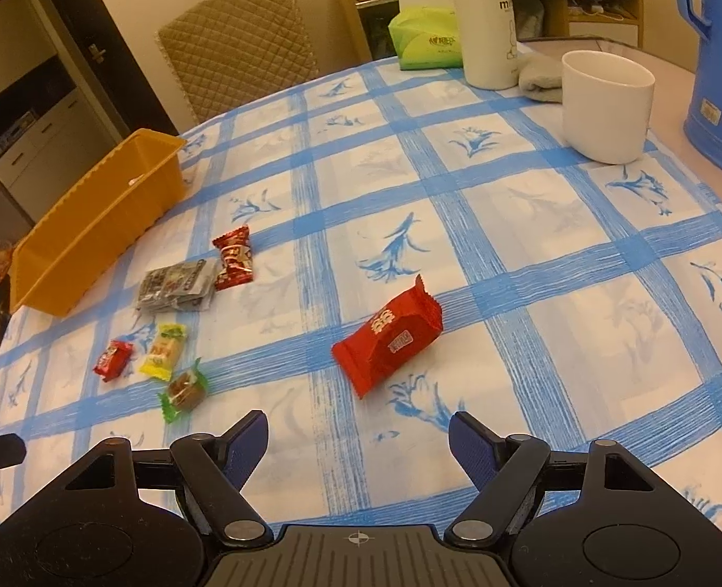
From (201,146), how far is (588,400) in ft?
1.82

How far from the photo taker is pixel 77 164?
6.944ft

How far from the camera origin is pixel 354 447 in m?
0.20

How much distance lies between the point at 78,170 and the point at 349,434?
2927mm

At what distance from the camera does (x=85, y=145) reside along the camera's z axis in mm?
2211

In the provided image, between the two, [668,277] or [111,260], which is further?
[111,260]

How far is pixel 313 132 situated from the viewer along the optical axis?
42.9 centimetres

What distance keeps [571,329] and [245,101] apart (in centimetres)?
118.3

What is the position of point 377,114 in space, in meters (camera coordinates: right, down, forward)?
(0.020, -0.208, 0.418)

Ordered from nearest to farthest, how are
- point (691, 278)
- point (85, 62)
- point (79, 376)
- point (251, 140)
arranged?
point (691, 278) < point (79, 376) < point (251, 140) < point (85, 62)

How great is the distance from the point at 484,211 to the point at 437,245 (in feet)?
0.16

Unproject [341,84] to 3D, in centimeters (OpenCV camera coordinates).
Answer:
(-2.8, -30.9, 51.4)

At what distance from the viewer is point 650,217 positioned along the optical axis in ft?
0.77

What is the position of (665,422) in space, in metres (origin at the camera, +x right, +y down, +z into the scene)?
(0.163, 0.065, 0.152)

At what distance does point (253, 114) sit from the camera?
52.7 centimetres

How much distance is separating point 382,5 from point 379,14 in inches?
1.08

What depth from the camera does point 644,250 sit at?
0.716ft

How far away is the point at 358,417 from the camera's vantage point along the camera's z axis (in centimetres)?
20.6

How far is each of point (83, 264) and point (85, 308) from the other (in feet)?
0.16

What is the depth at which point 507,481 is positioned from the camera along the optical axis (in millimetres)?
68

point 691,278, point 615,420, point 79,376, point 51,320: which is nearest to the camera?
point 615,420

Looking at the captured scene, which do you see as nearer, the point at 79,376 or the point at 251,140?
the point at 79,376

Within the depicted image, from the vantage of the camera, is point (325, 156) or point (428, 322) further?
point (325, 156)
